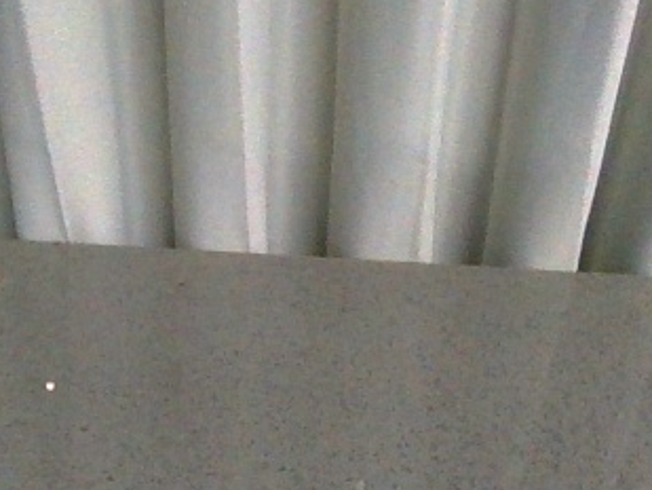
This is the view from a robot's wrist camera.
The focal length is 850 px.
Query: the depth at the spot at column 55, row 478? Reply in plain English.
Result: 445 mm, roughly.
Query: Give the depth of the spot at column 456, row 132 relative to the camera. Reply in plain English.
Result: It's roughly 690 mm from the lens.
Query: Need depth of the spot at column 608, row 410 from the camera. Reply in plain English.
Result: Around 539 mm.
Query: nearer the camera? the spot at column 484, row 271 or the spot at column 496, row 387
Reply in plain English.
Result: The spot at column 496, row 387 is closer to the camera.
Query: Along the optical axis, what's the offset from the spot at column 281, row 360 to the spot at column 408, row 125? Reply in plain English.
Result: The spot at column 408, row 125 is farther by 89 mm.
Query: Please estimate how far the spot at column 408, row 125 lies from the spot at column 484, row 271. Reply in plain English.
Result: It's about 143 mm.
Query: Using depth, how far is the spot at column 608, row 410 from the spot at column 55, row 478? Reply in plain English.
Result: That's roughly 342 mm.
